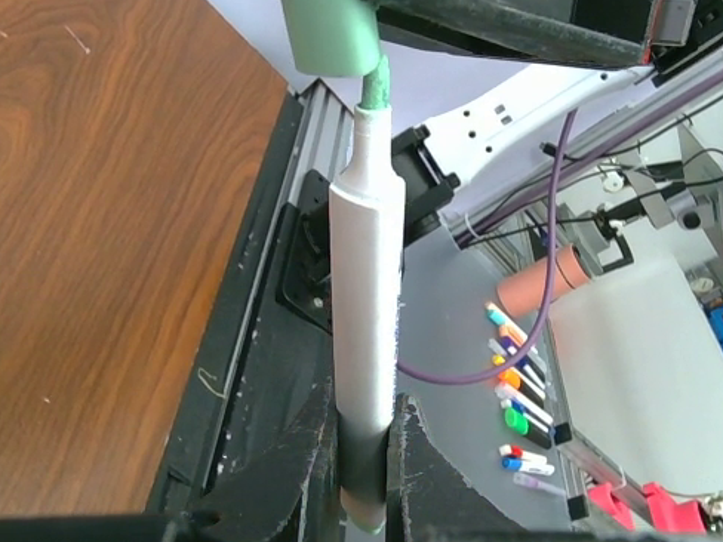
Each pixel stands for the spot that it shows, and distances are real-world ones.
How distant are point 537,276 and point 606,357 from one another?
2.12 m

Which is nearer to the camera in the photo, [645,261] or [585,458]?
[585,458]

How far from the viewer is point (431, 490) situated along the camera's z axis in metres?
0.09

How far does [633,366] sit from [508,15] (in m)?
2.86

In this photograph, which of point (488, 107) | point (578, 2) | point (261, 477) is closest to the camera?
point (261, 477)

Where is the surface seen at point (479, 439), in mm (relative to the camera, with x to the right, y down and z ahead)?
(132, 188, 628)

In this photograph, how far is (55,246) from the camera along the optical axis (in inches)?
14.06

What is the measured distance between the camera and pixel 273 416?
0.42 meters

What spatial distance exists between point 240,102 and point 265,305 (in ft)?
0.80

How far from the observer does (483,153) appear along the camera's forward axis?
478 millimetres

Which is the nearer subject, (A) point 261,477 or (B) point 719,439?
(A) point 261,477

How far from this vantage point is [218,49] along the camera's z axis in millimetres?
626

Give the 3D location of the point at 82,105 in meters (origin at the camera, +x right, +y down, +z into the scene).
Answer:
(-0.200, -0.118, 0.434)

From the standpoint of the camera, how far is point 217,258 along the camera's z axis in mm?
462

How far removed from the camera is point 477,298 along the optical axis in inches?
32.68

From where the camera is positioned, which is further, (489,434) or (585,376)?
(585,376)

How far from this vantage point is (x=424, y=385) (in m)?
0.60

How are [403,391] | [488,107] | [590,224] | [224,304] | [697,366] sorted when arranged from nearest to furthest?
[224,304]
[488,107]
[403,391]
[590,224]
[697,366]

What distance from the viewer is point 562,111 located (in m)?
0.47

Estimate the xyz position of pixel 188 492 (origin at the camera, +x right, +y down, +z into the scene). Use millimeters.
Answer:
(-102, 131, 340)

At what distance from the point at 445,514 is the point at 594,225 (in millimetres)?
1486

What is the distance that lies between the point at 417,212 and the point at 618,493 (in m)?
0.67

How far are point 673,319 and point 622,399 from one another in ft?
1.49
